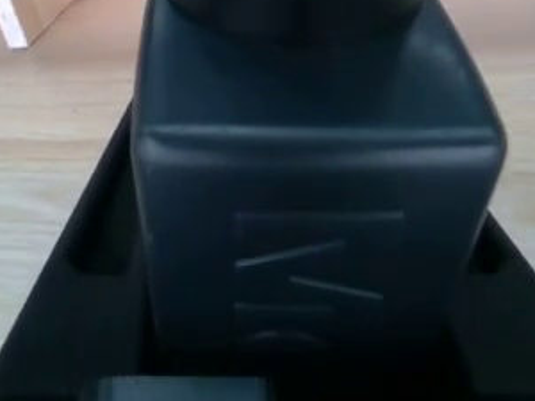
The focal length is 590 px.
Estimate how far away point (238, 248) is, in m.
0.064
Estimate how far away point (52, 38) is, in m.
0.476
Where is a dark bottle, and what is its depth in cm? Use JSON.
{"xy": [320, 147], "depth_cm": 5.7}
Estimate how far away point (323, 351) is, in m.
0.074
